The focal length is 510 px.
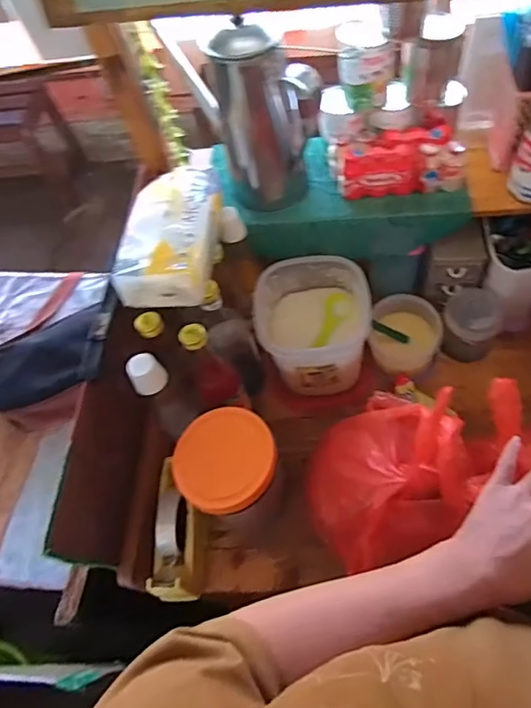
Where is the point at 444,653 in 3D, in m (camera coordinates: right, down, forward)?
(0.120, 0.192, 0.345)

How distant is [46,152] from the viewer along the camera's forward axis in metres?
2.17

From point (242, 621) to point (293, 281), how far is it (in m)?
0.51

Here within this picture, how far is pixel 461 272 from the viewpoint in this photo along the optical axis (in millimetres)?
790

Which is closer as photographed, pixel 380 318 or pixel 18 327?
pixel 380 318

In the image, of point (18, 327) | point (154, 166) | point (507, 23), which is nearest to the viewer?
point (507, 23)

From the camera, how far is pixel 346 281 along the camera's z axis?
0.79m

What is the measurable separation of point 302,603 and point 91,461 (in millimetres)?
315

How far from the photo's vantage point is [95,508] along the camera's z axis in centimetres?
65.5

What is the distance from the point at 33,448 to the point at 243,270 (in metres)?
0.52

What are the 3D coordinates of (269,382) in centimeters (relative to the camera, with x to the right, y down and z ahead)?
(1.5, 4.3, 89.7)

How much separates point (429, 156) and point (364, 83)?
14.0 centimetres

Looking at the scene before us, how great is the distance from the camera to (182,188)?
2.160 ft

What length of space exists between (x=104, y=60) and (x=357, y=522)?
64.7cm

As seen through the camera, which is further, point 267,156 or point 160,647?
point 267,156

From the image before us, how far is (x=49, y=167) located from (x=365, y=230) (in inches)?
74.55

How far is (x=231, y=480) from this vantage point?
638mm

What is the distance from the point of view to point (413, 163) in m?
0.71

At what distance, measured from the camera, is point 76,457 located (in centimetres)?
60.7

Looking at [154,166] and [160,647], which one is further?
[154,166]

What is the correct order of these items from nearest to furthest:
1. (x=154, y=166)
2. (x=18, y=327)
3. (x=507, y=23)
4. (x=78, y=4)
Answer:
1. (x=78, y=4)
2. (x=507, y=23)
3. (x=154, y=166)
4. (x=18, y=327)

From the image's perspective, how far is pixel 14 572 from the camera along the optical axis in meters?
0.92

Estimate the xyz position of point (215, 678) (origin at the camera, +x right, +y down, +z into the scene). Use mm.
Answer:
(-28, 202, 356)
